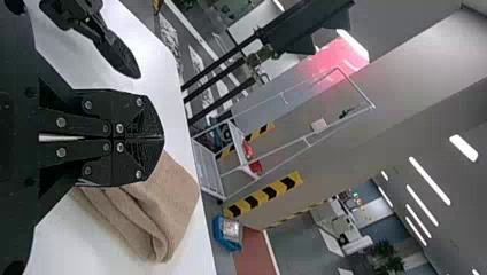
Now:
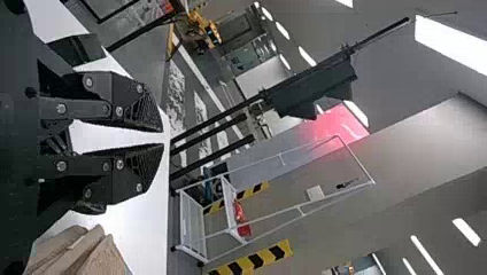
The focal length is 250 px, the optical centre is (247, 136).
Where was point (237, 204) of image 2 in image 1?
[246, 145]
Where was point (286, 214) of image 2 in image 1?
[294, 146]
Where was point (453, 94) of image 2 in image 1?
[454, 9]
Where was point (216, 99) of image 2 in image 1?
[211, 51]
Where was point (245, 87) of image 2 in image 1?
[238, 36]
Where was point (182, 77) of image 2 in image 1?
[173, 31]
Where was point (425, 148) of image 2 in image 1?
[424, 68]
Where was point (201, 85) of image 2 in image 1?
[194, 38]
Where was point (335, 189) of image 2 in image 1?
[338, 118]
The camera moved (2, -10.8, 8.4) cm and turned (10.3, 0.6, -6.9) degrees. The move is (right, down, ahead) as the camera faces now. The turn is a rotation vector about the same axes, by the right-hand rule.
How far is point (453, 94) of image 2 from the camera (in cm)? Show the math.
Match in image 1: (454, 9)
Lens distortion: small
Corrected for the turn = (454, 9) rotated by (-10.3, -0.6, 6.9) degrees = (447, 85)
Shift in y = 85 − 94 = -9 px, too small to triangulate
Depth by eye ≈ 232.1 cm
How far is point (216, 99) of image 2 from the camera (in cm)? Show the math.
Match in image 1: (211, 51)
Lens distortion: small
Corrected for the turn = (211, 51) rotated by (-10.3, -0.6, 6.9) degrees = (217, 95)
Shift in y = 95 − 99 = -4 px, too small to triangulate
Depth by eye ≈ 616.9 cm
